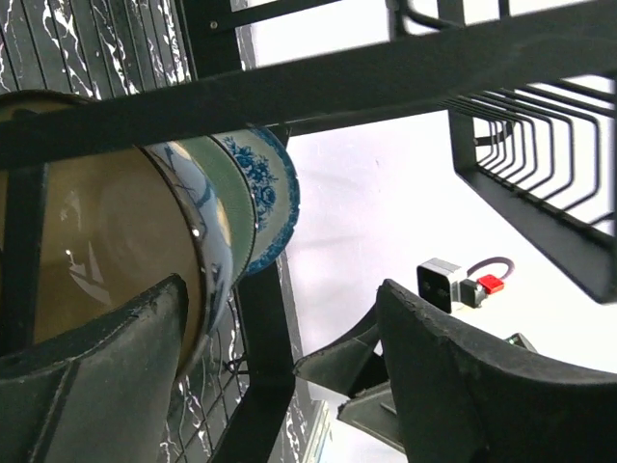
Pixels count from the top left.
**Question:** So how far away from us is the point at (547, 296) in this picture?
(A) 27 inches
(B) 16 inches
**Answer:** (A)

**Question:** How far does the point at (89, 410) sit from the point at (354, 285)?
(A) 15 inches
(B) 27 inches
**Answer:** (B)

**Question:** Check whether the distance from the camera to the point at (42, 388) exceeds 5.5 inches.
(A) Yes
(B) No
**Answer:** (B)

**Question:** Work out whether the point at (2, 279) or the point at (354, 285) is the more distant one.
(A) the point at (354, 285)
(B) the point at (2, 279)
**Answer:** (A)

**Question:** Does the camera see the point at (331, 46) at a greater distance than the point at (239, 381)?
(A) No
(B) Yes
**Answer:** (B)

